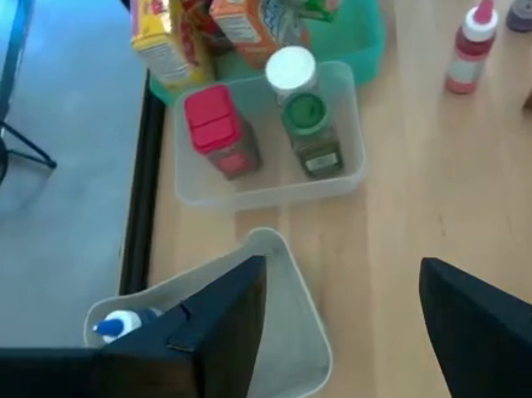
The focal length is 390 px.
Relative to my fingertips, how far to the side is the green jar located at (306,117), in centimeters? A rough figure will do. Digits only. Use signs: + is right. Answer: -1
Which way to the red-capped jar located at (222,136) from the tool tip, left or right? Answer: left
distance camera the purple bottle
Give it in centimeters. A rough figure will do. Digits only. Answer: 40
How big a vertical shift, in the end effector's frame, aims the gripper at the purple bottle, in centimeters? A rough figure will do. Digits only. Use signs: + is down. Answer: -11
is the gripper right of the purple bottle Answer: No
